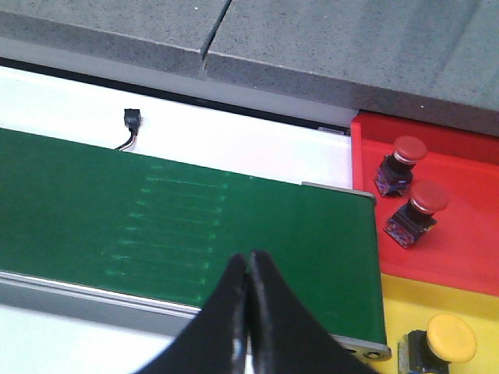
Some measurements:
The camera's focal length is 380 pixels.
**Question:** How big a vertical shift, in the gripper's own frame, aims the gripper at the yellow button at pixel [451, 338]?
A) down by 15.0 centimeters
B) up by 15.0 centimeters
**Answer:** A) down by 15.0 centimeters

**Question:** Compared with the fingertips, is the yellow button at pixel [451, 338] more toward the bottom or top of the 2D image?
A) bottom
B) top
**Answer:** A) bottom

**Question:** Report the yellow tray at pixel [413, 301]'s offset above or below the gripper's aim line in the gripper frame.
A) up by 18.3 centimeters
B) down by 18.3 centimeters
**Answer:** B) down by 18.3 centimeters

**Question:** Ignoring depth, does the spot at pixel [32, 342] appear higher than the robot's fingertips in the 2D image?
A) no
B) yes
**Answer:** A) no

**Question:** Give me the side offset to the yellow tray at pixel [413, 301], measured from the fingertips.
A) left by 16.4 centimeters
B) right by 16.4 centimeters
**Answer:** B) right by 16.4 centimeters

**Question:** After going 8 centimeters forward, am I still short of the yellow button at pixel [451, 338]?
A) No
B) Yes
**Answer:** B) Yes

